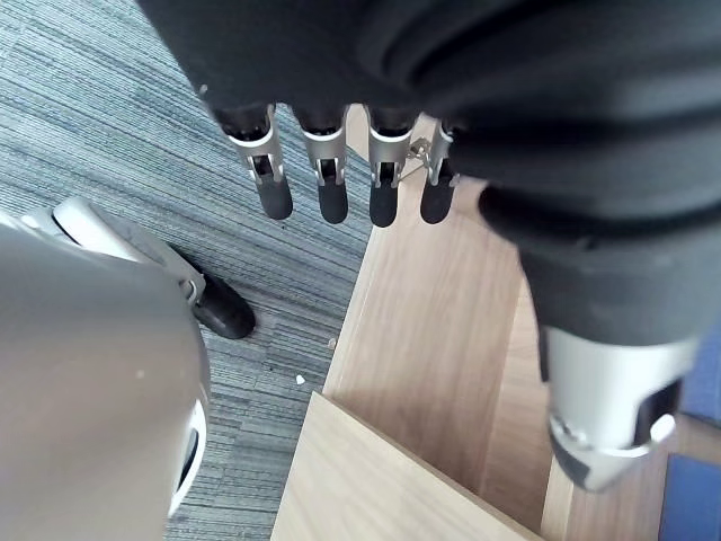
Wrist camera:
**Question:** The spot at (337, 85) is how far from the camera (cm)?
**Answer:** about 6.2 cm

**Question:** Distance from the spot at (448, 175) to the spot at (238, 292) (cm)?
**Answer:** about 50.5 cm

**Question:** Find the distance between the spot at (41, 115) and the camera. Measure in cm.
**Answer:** about 47.5 cm

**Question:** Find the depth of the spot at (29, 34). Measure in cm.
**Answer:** about 47.4 cm

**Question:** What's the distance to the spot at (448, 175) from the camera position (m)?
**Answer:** about 0.135 m

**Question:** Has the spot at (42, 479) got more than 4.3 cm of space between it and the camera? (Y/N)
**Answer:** Y

